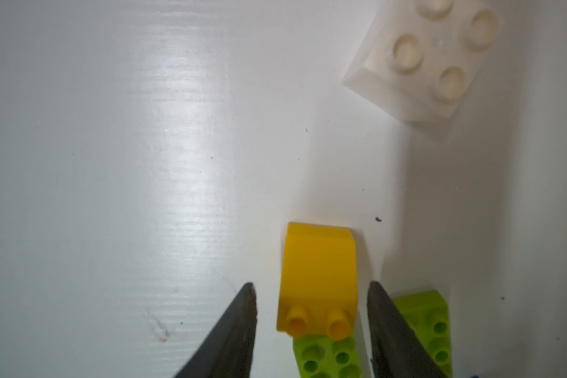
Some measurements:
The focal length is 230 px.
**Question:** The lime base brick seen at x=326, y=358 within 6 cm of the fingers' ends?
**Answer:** yes

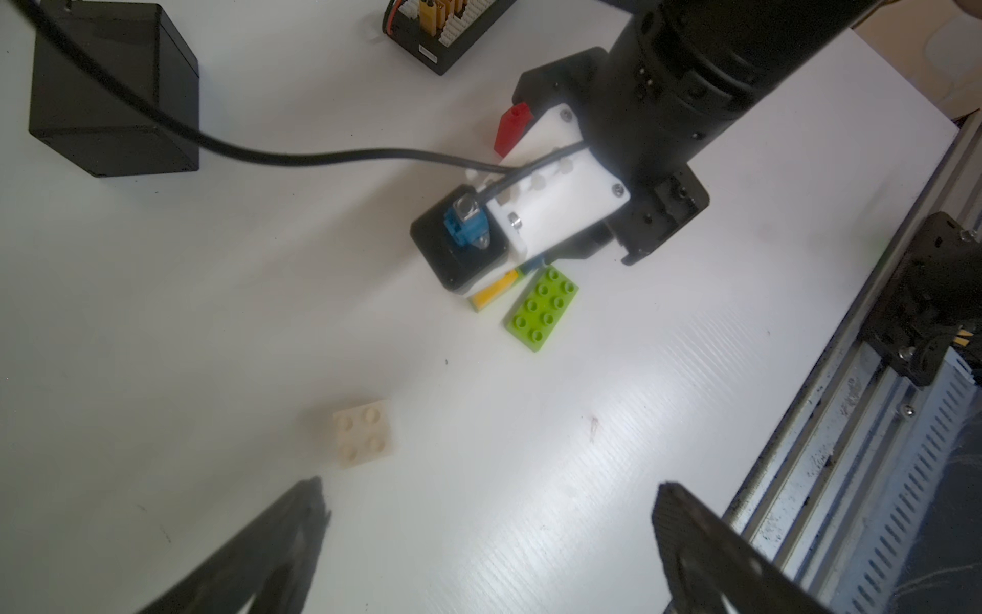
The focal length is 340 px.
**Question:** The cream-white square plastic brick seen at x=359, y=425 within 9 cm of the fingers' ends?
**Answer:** no

